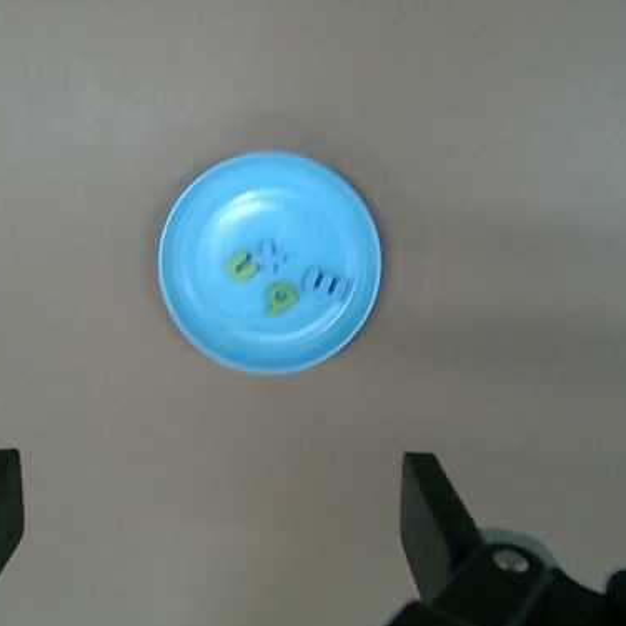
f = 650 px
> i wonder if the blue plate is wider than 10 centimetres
yes
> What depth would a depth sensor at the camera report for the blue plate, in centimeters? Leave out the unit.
59
